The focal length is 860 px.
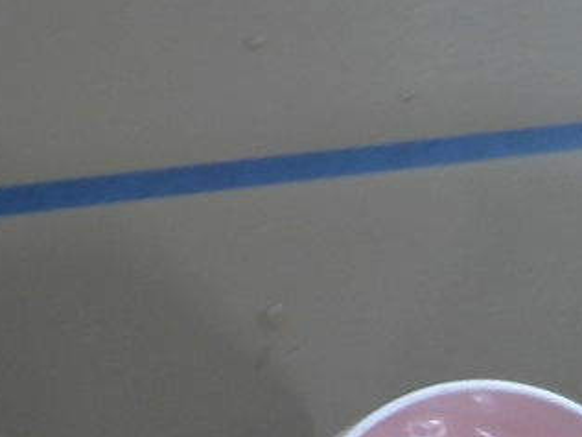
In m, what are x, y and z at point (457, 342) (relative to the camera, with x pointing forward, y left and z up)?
(0.299, -0.056, -0.041)

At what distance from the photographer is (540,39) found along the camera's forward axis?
330mm

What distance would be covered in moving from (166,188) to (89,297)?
0.146ft

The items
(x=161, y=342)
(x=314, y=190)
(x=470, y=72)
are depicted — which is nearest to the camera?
(x=161, y=342)

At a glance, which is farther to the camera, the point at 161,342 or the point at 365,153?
the point at 365,153

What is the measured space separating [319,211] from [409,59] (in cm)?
6.8

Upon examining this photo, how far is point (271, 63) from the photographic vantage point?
0.308 metres

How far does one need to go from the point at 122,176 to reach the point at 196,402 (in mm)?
78

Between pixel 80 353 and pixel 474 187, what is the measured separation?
0.148m

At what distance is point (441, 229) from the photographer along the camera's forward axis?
307 millimetres

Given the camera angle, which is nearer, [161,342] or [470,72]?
[161,342]

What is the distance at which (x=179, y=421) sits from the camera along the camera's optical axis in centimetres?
27.8

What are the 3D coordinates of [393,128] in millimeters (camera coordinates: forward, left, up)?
(311, -37, 33)

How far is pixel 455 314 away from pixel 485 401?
0.074 meters

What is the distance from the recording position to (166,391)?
279 millimetres

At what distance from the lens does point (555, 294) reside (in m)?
0.309

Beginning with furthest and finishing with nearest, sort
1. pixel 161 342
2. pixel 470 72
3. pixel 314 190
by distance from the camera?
pixel 470 72 → pixel 314 190 → pixel 161 342

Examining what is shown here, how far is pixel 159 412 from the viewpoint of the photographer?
10.91 inches

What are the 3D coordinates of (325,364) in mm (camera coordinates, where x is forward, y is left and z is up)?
(290, -11, -48)

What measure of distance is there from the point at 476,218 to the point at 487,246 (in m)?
0.010

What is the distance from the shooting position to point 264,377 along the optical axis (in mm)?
285

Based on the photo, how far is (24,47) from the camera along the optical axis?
0.959 ft

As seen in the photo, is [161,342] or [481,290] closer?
[161,342]
